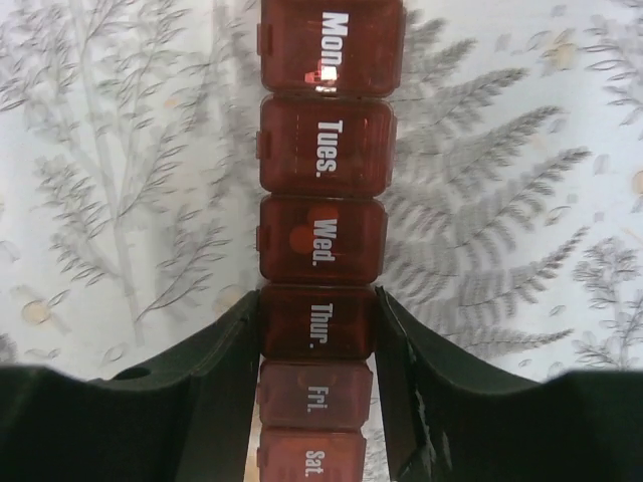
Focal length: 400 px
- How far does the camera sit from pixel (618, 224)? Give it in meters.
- 0.148 m
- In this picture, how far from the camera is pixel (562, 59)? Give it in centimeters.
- 13.1 cm
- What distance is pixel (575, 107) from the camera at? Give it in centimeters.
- 13.6 cm
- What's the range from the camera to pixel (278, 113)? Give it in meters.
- 0.112 m
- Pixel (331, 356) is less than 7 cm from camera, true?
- no
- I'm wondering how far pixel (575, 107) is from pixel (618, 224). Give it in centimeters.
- 4.8 cm
